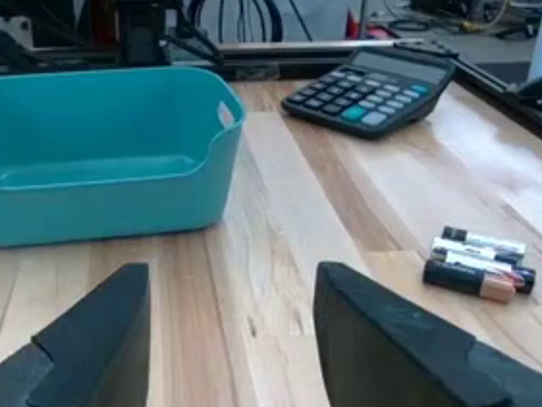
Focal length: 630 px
Prompt: the surface at (444, 255) or the surface at (506, 64) nearer to camera
a) the surface at (506, 64)
b) the surface at (444, 255)
Response: b

Prompt: the surface at (369, 348) or the surface at (346, 78) nearer to camera
a) the surface at (346, 78)
b) the surface at (369, 348)
Response: b

Prompt: the surface at (0, 116) or the surface at (195, 402) nearer to camera
a) the surface at (195, 402)
b) the surface at (0, 116)
Response: a

